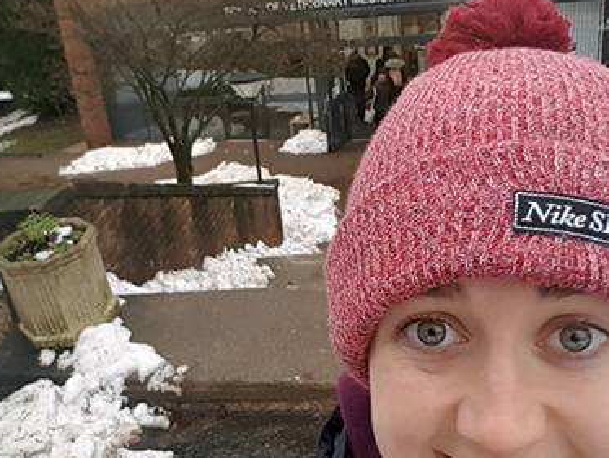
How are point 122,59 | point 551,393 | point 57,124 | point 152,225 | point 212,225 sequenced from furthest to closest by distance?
1. point 57,124
2. point 122,59
3. point 212,225
4. point 152,225
5. point 551,393

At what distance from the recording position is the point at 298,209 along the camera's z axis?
1289 centimetres

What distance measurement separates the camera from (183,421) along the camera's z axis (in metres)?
4.10

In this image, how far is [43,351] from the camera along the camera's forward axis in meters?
4.56

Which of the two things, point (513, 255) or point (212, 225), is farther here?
point (212, 225)

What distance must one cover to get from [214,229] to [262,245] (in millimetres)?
1707

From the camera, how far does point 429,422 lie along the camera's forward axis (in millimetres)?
1121

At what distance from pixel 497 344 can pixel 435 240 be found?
7.9 inches

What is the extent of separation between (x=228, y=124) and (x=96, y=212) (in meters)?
13.3

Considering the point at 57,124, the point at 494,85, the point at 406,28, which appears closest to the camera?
the point at 494,85

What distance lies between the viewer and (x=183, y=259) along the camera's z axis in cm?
802

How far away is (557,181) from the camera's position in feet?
3.79

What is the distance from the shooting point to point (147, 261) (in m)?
7.00

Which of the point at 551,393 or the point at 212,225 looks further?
the point at 212,225

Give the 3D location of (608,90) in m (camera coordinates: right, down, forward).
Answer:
(0.57, -0.26, 1.31)

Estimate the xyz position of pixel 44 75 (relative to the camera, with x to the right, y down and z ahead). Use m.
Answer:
(-8.96, -5.24, 23.00)

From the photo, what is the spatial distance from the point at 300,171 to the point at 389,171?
1439 cm

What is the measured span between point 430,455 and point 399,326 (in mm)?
235

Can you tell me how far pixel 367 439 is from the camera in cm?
142

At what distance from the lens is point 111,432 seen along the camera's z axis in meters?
3.84

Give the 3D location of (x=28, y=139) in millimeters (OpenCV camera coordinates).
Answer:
(-9352, -3010, 22354)

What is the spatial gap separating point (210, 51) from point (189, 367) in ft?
30.3

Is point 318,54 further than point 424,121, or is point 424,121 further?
point 318,54
